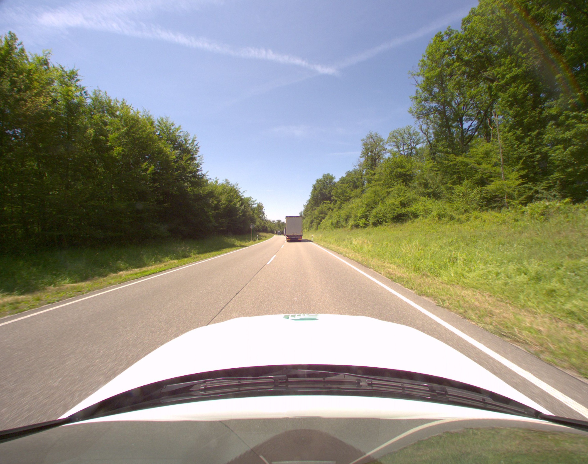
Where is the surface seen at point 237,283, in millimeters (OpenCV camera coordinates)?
(-1799, 1559, 6565)

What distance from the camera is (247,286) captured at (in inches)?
248

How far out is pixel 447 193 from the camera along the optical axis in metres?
21.4

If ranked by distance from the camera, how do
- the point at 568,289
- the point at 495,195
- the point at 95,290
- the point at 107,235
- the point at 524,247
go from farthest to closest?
the point at 495,195 > the point at 107,235 > the point at 524,247 > the point at 95,290 > the point at 568,289

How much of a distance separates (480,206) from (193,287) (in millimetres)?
19583

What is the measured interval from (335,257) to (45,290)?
11.6m

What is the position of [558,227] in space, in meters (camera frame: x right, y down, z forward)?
(9.83, -0.14, 8.30)

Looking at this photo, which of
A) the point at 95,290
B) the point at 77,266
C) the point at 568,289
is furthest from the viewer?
the point at 77,266

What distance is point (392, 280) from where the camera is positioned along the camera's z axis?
22.2 feet

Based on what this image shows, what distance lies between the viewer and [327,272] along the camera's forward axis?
8.22 m

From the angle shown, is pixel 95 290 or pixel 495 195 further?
pixel 495 195

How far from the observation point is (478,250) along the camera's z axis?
877 centimetres

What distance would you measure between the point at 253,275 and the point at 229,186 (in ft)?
143

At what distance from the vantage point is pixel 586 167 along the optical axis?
1286 cm

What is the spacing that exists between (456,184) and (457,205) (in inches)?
189

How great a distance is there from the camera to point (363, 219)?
3092cm

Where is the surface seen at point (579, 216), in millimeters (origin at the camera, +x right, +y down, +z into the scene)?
(10937, -543, 8563)

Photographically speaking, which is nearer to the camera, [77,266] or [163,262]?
[77,266]

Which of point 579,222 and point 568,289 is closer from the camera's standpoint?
point 568,289

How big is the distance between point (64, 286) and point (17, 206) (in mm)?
7489

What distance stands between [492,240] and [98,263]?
18118mm

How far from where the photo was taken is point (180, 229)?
948 inches

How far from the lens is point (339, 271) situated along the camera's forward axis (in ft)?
27.3
